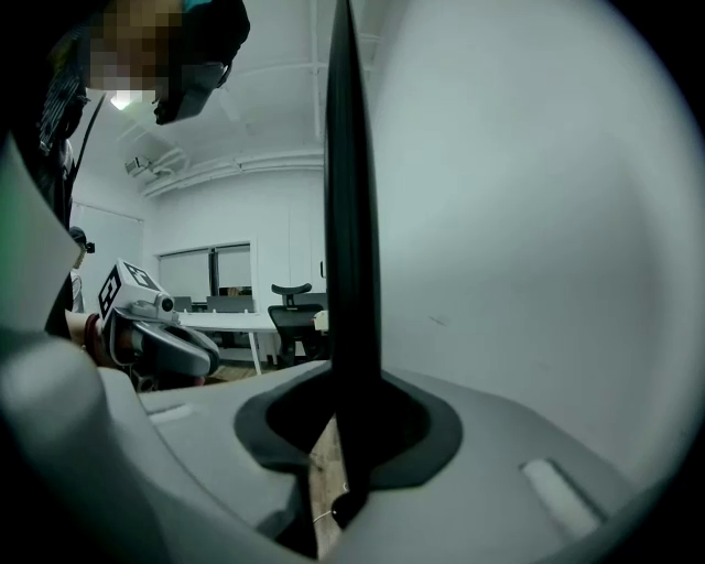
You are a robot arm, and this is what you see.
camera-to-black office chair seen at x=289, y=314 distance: 1.46 meters
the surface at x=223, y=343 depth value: 2.27 meters
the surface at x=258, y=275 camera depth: 2.18 meters
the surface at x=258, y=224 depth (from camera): 2.15 meters
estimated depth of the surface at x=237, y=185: 2.06 meters
